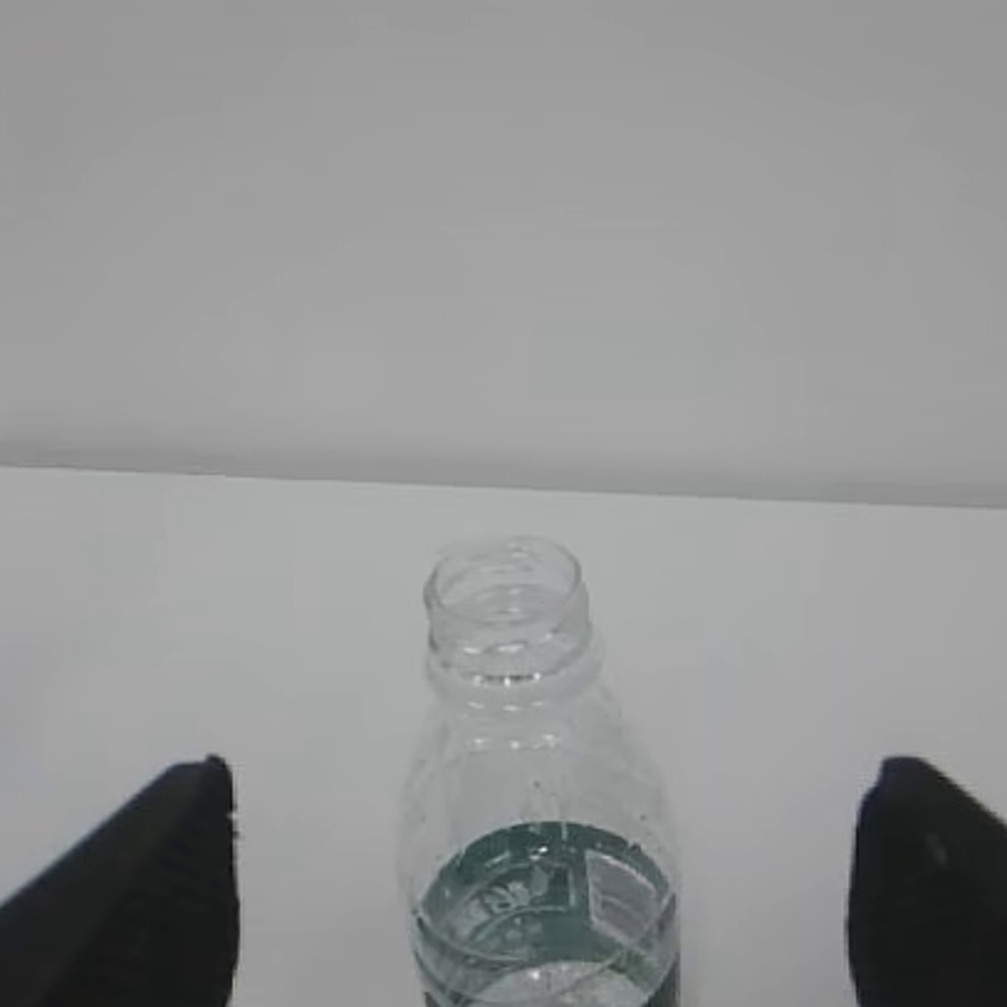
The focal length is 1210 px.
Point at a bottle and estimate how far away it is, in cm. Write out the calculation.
Position in the image: (543, 867)
Endpoints: (404, 869), (676, 858)
Size in the image = sqrt((676 - 404)^2 + (869 - 858)^2) = 272 px
Real size ≈ 5.8 cm
Distance from the camera = focal length * real size / size in the image = 1210 * 5.8 / 272 = 25.8 cm
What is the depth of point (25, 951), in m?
0.084
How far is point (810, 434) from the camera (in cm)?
53.0
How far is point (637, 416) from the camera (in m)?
0.540
